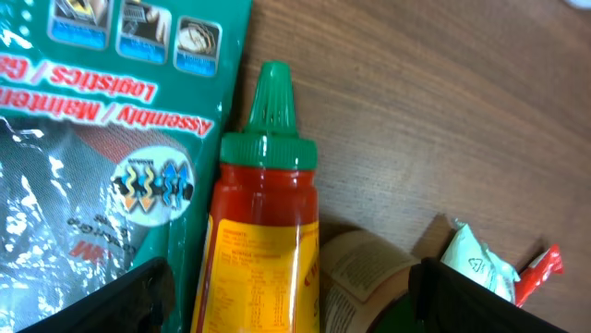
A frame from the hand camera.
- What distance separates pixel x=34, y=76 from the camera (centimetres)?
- 9.1 cm
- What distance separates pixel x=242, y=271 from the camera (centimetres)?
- 10.9 cm
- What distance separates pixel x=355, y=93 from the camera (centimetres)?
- 16.4 cm
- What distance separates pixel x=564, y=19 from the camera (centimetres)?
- 22.3 cm
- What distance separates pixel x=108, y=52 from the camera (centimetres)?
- 9.8 cm
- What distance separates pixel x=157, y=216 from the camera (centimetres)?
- 11.6 cm
